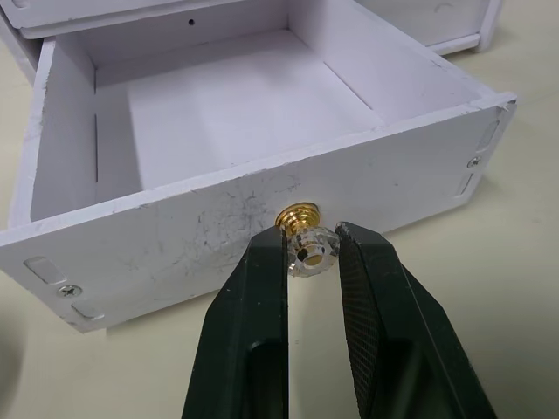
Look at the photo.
<question>Estimate the distance between the camera and pixel (248,207).
1. 14 centimeters
2. 9 centimeters
3. 31 centimeters
4. 21 centimeters</question>
<answer>2</answer>
<question>Which one is deeper in the image, pixel (216,174) or pixel (412,184)?
1. pixel (412,184)
2. pixel (216,174)</question>
<answer>1</answer>
<question>Pixel (224,183): less than 13 centimeters from camera?
1. Yes
2. No</question>
<answer>1</answer>
<question>depth from camera for pixel (88,237)
1. 8 centimeters
2. 4 centimeters</question>
<answer>1</answer>
<question>Where along the depth axis is pixel (201,93), counting from the camera?
1. 5 centimeters
2. 41 centimeters
3. 10 centimeters
4. 20 centimeters</question>
<answer>4</answer>
<question>How far is pixel (414,43) from where the picture was taken?
1. 8 centimeters
2. 23 centimeters
3. 13 centimeters</question>
<answer>3</answer>
<question>Estimate the real-world distance between pixel (414,43) and pixel (248,207).
1. 21 centimeters
2. 10 centimeters</question>
<answer>2</answer>
<question>How far apart are pixel (216,174) and pixel (201,93) in real space, point to point?
1. 37 centimeters
2. 13 centimeters
3. 22 centimeters</question>
<answer>2</answer>
